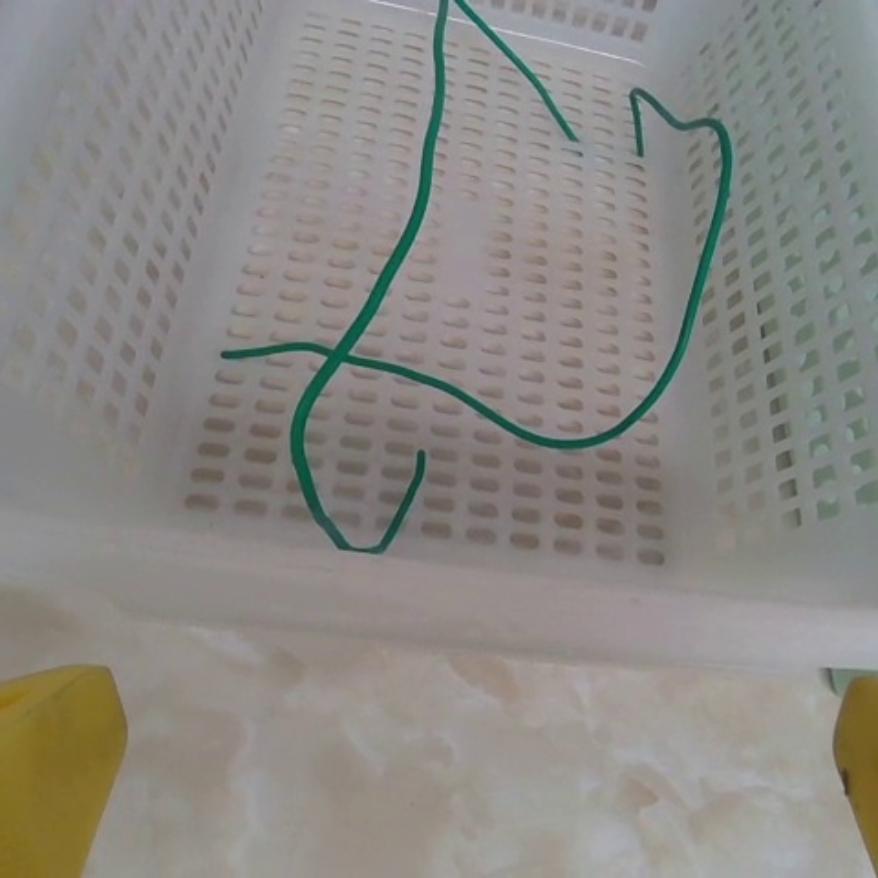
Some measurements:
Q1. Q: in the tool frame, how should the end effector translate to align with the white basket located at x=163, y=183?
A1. 10.8 centimeters to the left and 4.5 centimeters up

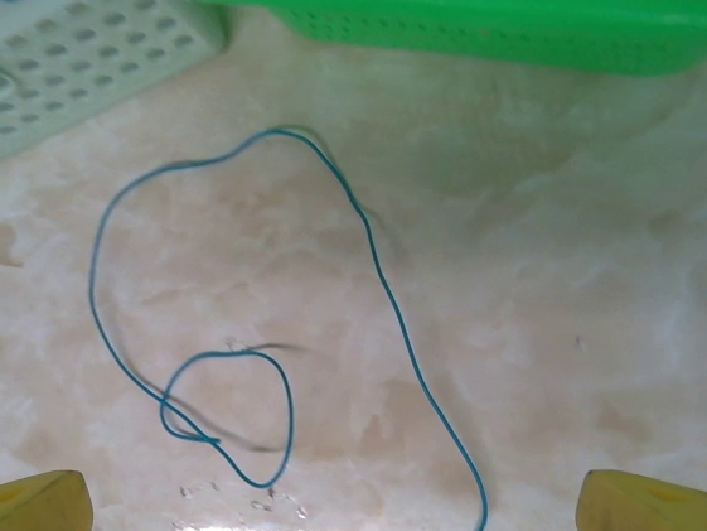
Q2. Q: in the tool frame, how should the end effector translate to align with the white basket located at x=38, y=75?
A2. 12.8 centimeters to the left and 7.1 centimeters up

